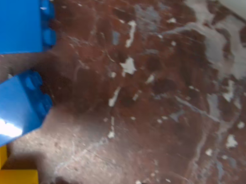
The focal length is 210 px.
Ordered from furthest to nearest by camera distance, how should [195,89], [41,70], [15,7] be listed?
[195,89]
[41,70]
[15,7]

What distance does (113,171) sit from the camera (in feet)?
0.543

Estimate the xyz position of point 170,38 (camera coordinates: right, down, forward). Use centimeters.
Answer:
(2.8, -3.3, 15.3)

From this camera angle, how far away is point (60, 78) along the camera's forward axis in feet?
0.478

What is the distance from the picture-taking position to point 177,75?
159mm

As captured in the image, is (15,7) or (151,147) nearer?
(15,7)

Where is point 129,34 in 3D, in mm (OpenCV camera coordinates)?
(3, -36, 148)

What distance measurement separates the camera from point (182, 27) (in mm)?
153

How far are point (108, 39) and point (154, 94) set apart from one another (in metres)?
0.047

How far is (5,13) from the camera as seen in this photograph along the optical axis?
0.336ft

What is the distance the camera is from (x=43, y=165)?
6.16 inches

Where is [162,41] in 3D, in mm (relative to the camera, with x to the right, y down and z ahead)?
(23, -32, 153)

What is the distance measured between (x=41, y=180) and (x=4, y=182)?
0.028 meters

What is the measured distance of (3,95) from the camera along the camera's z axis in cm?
11.1

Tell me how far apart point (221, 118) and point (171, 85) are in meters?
0.038

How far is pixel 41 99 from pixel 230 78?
123 millimetres

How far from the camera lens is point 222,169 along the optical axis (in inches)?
6.97

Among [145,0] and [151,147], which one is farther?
[151,147]

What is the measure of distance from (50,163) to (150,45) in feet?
0.346

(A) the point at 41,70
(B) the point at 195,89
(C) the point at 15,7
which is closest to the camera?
(C) the point at 15,7

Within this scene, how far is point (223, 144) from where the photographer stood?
6.84 inches

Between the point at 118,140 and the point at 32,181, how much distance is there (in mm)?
66

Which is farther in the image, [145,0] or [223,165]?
[223,165]
